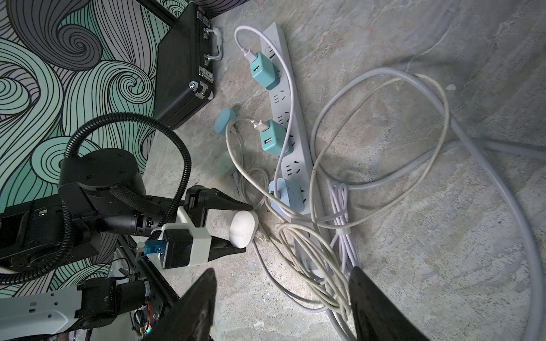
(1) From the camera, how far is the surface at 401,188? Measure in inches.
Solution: 9.3
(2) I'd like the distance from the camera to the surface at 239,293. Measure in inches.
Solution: 13.5
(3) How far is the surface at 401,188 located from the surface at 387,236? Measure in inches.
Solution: 2.2
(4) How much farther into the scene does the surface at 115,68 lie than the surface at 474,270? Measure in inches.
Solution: 16.7
